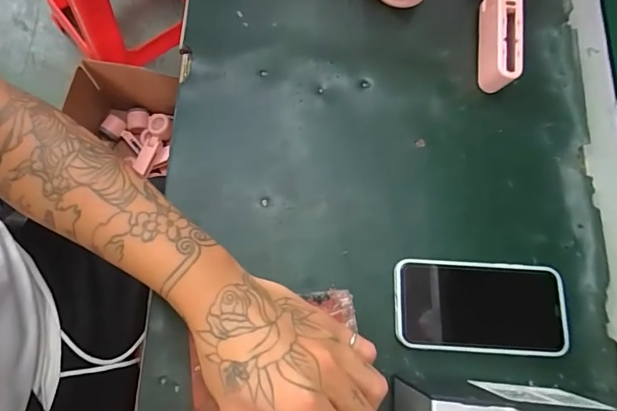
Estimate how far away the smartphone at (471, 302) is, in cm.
37.5
